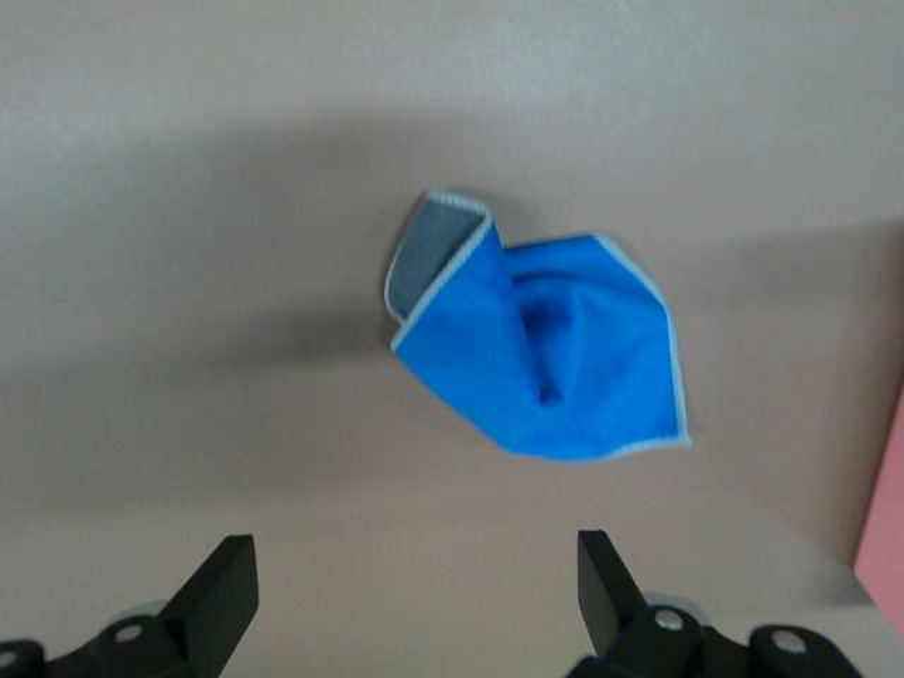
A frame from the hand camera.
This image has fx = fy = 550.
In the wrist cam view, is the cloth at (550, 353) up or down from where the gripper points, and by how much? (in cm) 3.4 cm up
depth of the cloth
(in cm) 31.9 cm
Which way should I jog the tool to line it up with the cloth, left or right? right
